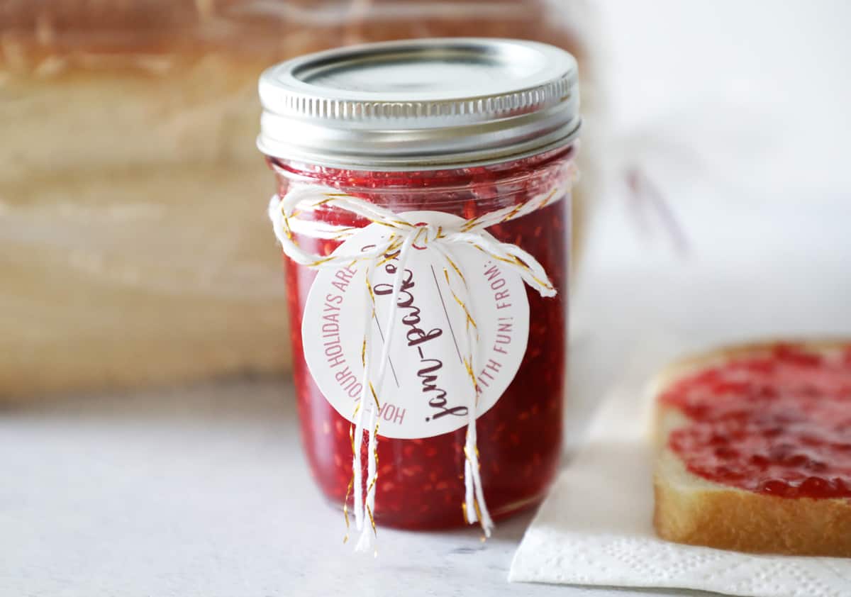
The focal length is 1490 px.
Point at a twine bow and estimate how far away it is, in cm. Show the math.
Position in the image: (456, 285)
Edge pixels: (367, 547), (401, 217)
Size in pixels = √((401 − 367)² + (547 − 217)²) = 332 px
Physical size ≈ 7.4 cm
Distance = focal length × physical size / size in pixels = 1490 × 7.4 / 332 = 33.2 cm
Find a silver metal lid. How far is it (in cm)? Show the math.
Position in the image: (420, 103)
Edge pixels: (264, 111), (576, 96)
Size in pixels = √((576 − 264)² + (111 − 96)²) = 312 px
Physical size ≈ 6.9 cm
Distance = focal length × physical size / size in pixels = 1490 × 6.9 / 312 = 33.0 cm
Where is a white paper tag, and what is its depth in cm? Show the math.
Position in the image: (415, 334)
Edge pixels: (303, 339), (527, 327)
Size in pixels = √((527 − 303)² + (339 − 327)²) = 224 px
Physical size ≈ 5.1 cm
Distance = focal length × physical size / size in pixels = 1490 × 5.1 / 224 = 33.9 cm
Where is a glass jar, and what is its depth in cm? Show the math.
Position in the image: (452, 188)
Edge pixels: (418, 42), (456, 522)
Size in pixels = √((456 − 418)² + (522 − 42)²) = 482 px
Physical size ≈ 11.2 cm
Distance = focal length × physical size / size in pixels = 1490 × 11.2 / 482 = 34.6 cm
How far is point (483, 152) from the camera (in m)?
0.324
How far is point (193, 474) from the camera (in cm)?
39.3
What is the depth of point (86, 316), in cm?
42.7
